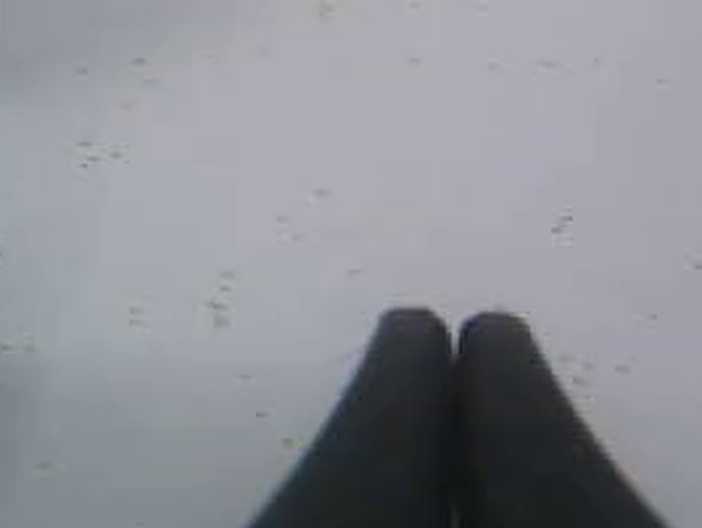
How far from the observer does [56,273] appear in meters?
0.381

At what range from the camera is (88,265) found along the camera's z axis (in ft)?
1.255

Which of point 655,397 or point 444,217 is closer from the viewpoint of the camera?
point 655,397

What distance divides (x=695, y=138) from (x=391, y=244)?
0.100m

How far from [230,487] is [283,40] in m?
0.179

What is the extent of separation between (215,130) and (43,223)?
0.196 ft

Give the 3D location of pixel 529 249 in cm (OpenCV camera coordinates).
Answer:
(5.0, -0.4, 36.6)

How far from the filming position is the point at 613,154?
38.8cm

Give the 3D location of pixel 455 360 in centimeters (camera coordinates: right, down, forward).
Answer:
(0.8, 0.7, 10.2)

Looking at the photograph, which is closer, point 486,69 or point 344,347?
point 344,347

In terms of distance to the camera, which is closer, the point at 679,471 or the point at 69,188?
the point at 679,471

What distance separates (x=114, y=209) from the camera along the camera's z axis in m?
0.397

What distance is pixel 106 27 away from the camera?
0.466 m

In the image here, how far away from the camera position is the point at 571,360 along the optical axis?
337mm

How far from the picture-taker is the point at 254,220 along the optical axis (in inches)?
15.22

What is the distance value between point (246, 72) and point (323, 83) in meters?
0.028

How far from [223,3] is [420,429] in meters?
0.389

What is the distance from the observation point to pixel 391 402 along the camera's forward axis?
9.8cm

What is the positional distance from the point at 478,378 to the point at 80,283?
291 mm

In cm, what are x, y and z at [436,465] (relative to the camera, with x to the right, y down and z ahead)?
(0.7, 1.6, 10.5)

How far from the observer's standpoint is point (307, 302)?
36.2 centimetres
